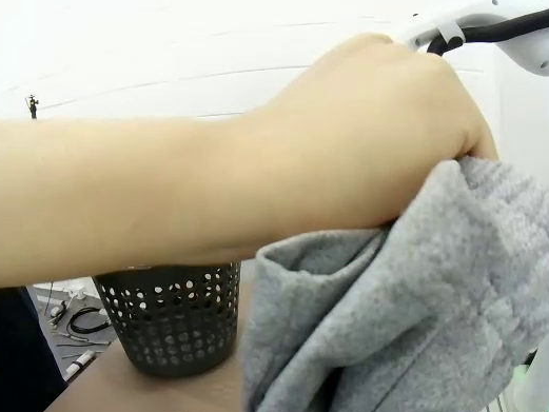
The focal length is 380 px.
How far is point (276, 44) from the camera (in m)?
1.48
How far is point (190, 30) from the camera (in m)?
1.54
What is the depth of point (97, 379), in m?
0.56
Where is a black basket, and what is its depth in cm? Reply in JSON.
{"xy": [173, 315], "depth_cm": 50.8}
